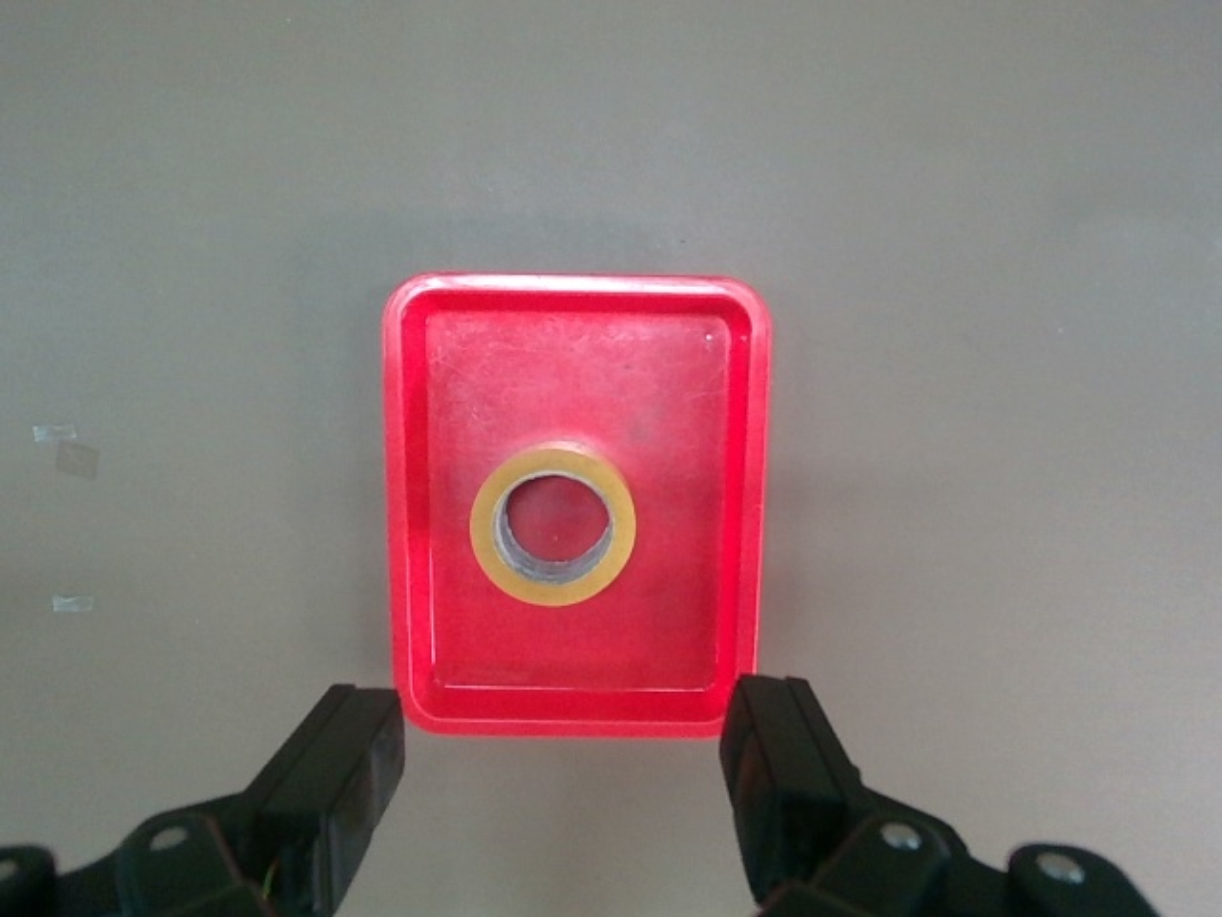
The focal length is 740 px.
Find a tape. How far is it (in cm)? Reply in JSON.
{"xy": [537, 581], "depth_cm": 50.5}
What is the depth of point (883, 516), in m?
0.550
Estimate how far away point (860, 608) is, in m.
0.561
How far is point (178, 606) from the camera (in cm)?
56.1
